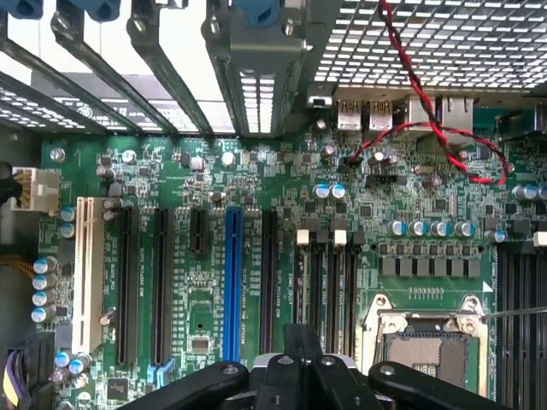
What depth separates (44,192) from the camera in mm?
180

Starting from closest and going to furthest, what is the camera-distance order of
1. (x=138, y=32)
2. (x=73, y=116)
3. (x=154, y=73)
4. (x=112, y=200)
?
1. (x=138, y=32)
2. (x=154, y=73)
3. (x=73, y=116)
4. (x=112, y=200)

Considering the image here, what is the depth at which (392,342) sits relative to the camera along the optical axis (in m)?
0.200

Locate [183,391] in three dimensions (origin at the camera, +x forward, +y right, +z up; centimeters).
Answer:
(8.1, -2.2, -4.4)

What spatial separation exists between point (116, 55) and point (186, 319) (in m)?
0.148

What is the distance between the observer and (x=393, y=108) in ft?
0.627

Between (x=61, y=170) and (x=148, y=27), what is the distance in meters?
0.143

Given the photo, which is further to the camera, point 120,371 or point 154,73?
point 120,371

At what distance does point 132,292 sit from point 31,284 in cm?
6.0

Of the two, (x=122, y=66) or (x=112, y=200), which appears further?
(x=112, y=200)

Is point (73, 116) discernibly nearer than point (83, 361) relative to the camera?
Yes

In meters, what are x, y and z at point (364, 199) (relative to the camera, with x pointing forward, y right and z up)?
(0.203, 0.055, 0.006)

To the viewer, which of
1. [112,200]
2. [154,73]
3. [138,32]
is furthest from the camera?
[112,200]

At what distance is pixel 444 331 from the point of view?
0.201m

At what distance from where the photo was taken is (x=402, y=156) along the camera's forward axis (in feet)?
0.669

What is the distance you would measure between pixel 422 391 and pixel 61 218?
0.202 meters

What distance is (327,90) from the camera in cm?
17.3

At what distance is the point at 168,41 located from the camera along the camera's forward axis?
3.82 inches

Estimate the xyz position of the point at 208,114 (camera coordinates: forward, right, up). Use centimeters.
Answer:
(16.3, -3.1, 4.6)

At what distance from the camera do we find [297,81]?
12.2cm

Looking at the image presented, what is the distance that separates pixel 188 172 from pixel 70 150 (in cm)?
7.1

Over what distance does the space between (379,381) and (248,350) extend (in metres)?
0.123

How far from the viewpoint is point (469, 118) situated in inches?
6.87
